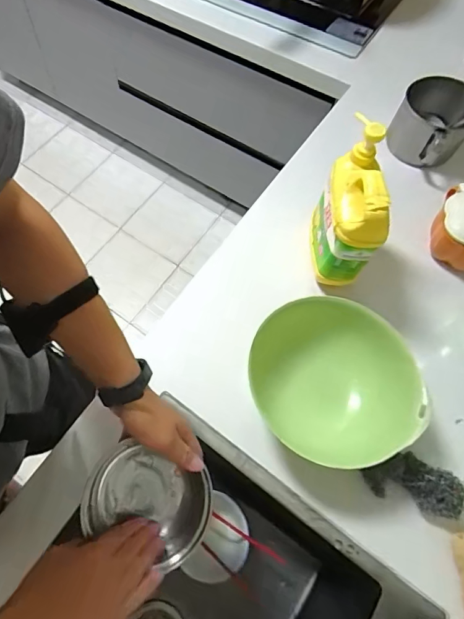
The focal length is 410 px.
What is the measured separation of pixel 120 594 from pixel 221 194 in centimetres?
152.6

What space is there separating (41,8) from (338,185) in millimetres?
1346

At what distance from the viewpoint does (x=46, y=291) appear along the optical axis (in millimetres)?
407

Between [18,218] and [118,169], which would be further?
[118,169]

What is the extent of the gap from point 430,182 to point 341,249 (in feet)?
1.175

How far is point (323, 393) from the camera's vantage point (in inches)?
24.65

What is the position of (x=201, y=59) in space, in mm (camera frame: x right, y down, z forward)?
(-90, -720, 1107)

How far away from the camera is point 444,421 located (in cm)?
68.1

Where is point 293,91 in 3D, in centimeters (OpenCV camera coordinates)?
(15.7, -58.6, 107.6)

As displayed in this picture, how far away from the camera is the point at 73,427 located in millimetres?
637

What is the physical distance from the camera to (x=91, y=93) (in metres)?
1.522

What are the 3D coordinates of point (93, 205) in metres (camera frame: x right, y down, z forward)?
(-0.581, -0.441, 1.616)

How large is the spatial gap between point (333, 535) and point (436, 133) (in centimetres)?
69.2

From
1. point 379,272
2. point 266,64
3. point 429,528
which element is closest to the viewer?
point 429,528

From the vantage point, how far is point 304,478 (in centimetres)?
63.6

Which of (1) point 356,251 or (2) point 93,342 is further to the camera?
(1) point 356,251

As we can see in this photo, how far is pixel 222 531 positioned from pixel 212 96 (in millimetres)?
1148

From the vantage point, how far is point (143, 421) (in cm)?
45.7

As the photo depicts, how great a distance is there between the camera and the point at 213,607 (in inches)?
30.32

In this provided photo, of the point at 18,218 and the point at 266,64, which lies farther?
the point at 266,64

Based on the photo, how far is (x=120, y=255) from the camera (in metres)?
1.593

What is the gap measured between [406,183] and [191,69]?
0.734 meters

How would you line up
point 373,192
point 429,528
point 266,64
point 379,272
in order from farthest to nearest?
point 266,64 > point 379,272 > point 429,528 > point 373,192
